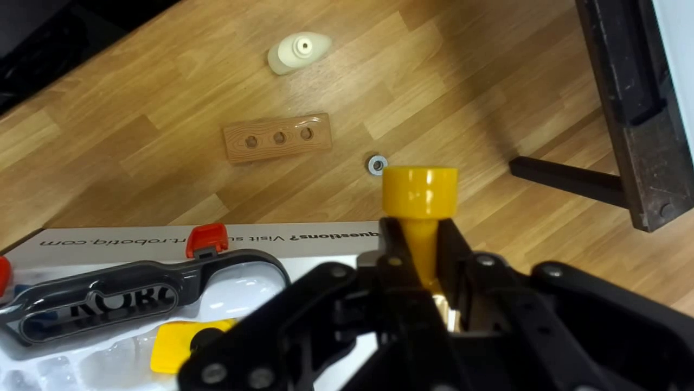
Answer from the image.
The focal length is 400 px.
Of pixel (x=524, y=316) and pixel (x=59, y=341), the one farther from the camera is pixel (x=59, y=341).
Of pixel (x=345, y=359) and pixel (x=590, y=279), the camera is farther from pixel (x=345, y=359).
The image puts pixel (x=214, y=330) at a depth of 32.9 cm.
Relative to the camera, pixel (x=521, y=165) sits at a depth of 51.0 cm.
Seen from the camera, pixel (x=635, y=165) lies at a depth of 32.1 cm.
